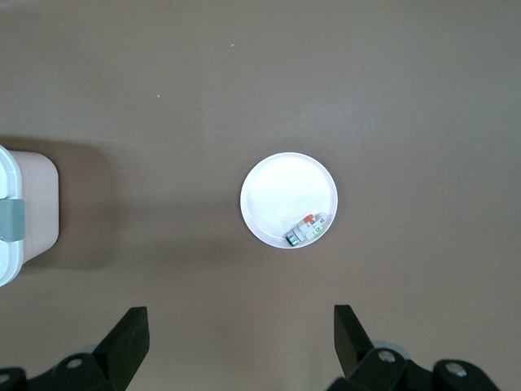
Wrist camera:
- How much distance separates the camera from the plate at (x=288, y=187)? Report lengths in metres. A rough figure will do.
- 0.61 metres
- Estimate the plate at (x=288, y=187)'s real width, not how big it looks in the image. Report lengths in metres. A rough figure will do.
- 0.18 metres
